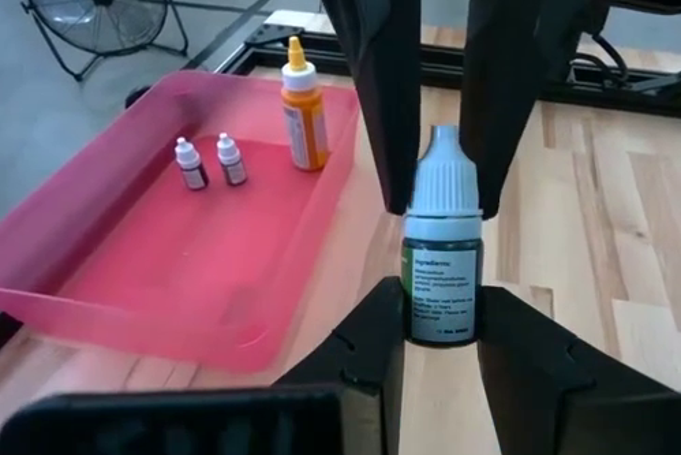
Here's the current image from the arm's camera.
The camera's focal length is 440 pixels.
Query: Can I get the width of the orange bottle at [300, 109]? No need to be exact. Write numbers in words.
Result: three centimetres
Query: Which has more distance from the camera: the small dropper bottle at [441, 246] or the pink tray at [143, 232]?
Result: the pink tray
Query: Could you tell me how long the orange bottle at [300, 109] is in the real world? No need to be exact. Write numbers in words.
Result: twelve centimetres
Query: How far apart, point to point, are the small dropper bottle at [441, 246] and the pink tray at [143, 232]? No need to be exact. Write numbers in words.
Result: thirty-five centimetres
